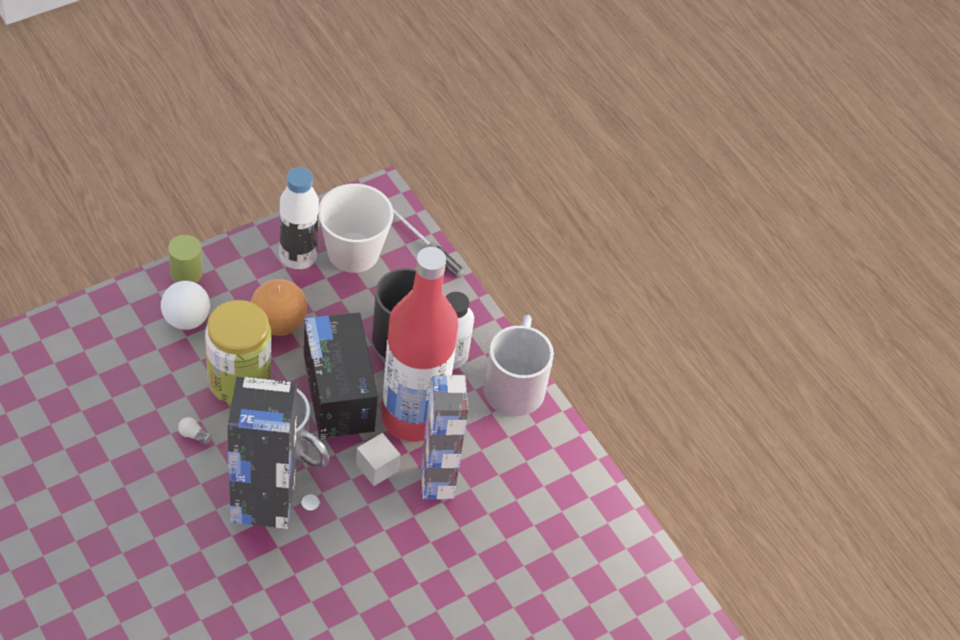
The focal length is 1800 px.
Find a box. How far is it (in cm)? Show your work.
Location: (340, 375)
Opposite edges: (329, 316), (351, 434)
Size in pixels = √((351 - 329)² + (434 - 316)²) = 120 px
Real size ≈ 14.0 cm
Depth = focal length · real size / size in pixels = 1800 · 14.0 / 120 = 210.0 cm
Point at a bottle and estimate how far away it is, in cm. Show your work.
Location: (298, 220)
Opposite edges: (280, 218), (317, 218)
Size in pixels = 317 - 280 = 37 px
Real size ≈ 4.4 cm
Depth = focal length · real size / size in pixels = 1800 · 4.4 / 37 = 214.1 cm
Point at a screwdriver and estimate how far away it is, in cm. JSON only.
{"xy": [450, 263], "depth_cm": 224.5}
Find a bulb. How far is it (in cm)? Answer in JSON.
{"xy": [193, 430], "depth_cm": 206.1}
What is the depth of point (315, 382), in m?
2.059
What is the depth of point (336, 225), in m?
2.252
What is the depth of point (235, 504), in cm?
198.2
